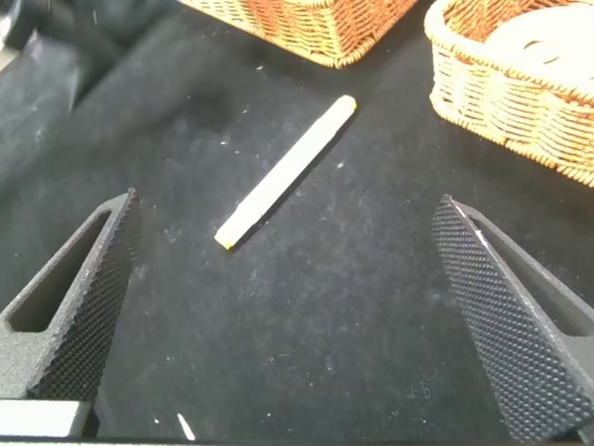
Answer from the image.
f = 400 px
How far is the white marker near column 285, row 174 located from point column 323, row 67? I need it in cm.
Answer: 11.9 centimetres
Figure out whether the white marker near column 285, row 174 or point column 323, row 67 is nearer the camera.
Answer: The white marker near column 285, row 174
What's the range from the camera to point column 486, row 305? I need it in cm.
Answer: 9.6 centimetres
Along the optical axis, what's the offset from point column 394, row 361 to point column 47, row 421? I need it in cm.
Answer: -17.1 centimetres
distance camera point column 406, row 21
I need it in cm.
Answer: 35.6 centimetres
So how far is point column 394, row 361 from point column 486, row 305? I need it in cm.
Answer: 14.6 centimetres
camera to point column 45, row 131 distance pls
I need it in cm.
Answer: 48.2 centimetres
